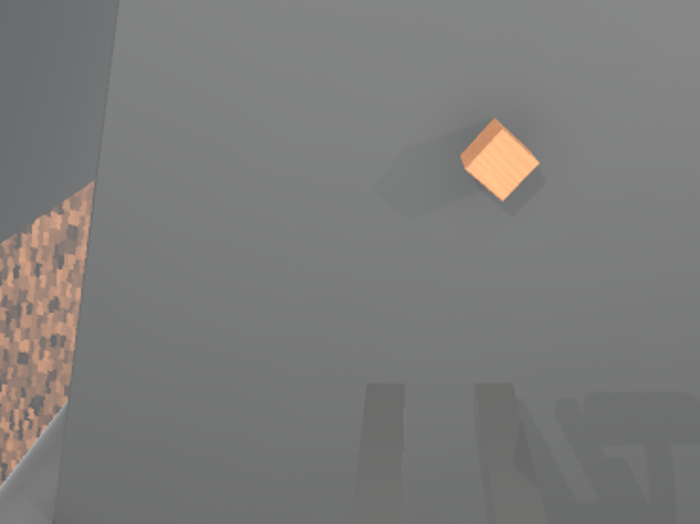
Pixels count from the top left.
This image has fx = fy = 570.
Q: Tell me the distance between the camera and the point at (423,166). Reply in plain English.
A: The scene depth at the point at (423,166) is 34.7 centimeters.
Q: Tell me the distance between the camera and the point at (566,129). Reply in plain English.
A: The scene depth at the point at (566,129) is 32.9 centimeters.
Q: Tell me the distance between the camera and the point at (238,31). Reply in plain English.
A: The scene depth at the point at (238,31) is 32.3 centimeters.
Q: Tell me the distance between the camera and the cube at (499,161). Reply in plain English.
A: The scene depth at the cube at (499,161) is 31.1 centimeters.
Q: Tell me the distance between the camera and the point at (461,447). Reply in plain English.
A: The scene depth at the point at (461,447) is 44.5 centimeters.
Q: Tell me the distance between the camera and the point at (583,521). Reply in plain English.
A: The scene depth at the point at (583,521) is 47.5 centimeters.
